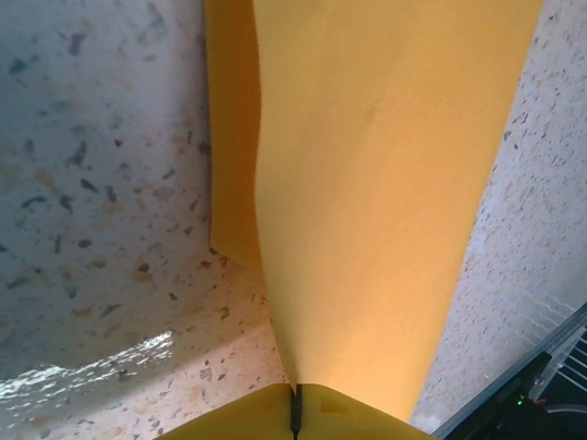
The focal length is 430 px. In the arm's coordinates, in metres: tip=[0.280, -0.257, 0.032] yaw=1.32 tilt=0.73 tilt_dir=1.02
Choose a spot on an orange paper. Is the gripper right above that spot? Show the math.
Orange paper: pixel (378, 187)
Spot straight below the gripper: (241, 348)
Error right in the picture ≈ 0.041 m
Error up in the picture ≈ 0.032 m
Picture right, in the arm's axes = (cos(yaw), sin(yaw)) = (cos(1.32), sin(1.32)) = (0.248, 0.969)
Picture up, in the arm's axes = (-sin(yaw), cos(yaw)) = (-0.969, 0.248)
Move = error right × picture right + error up × picture up = 0.041 × (0.248, 0.969) + 0.032 × (-0.969, 0.248) = (-0.021, 0.048) m
New position = tip + move = (0.280, -0.257) + (-0.021, 0.048) = (0.259, -0.209) m
Length of the move = √((-0.021)² + 0.048²) = 0.052 m
Lined up (within 0.02 m)? 0.052 ≥ 0.02, so no
